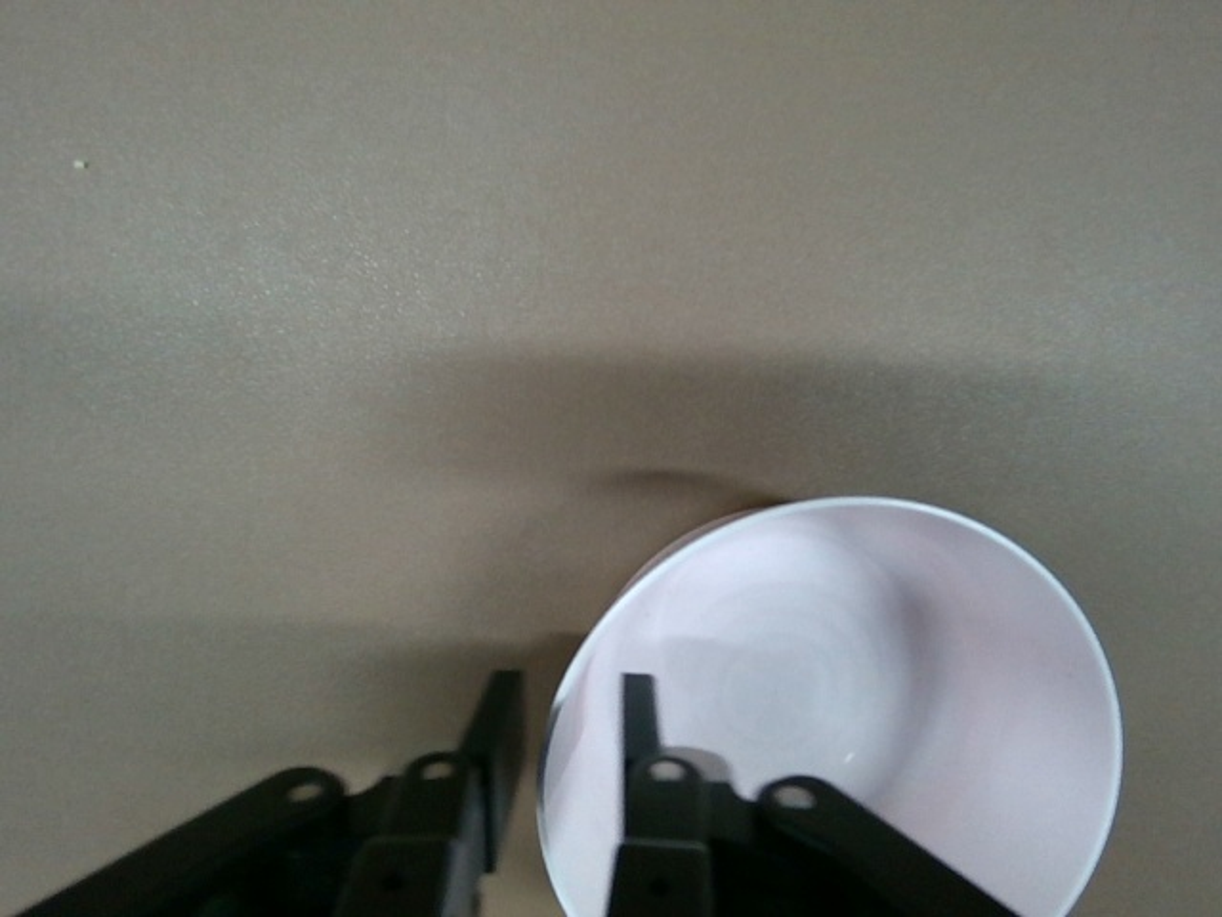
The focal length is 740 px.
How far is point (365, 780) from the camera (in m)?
0.19
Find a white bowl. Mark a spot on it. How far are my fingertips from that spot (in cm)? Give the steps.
Where the fingertips would meet: at (570, 746), depth ≈ 16.4 cm
White bowl: at (881, 648), depth ≈ 18.5 cm
Ahead = object depth - fingertip depth = 18.5 - 16.4 = 2.1 cm
Right of the fingertips ≈ 7.7 cm
Down from the fingertips ≈ -1.7 cm
Total distance = √(ahead² + right² + down²) = √(2.1² + 7.7² + (-1.7)²) = 8.2 cm
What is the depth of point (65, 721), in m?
0.18
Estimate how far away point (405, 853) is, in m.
0.09
